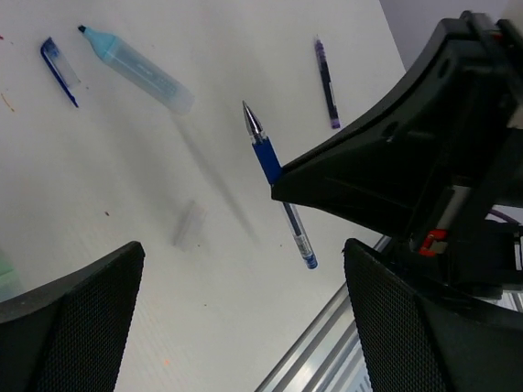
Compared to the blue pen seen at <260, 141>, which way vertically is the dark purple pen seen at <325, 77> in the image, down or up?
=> up
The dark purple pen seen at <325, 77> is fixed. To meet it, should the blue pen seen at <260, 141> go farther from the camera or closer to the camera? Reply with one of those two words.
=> farther
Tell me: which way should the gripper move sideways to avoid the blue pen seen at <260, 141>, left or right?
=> left
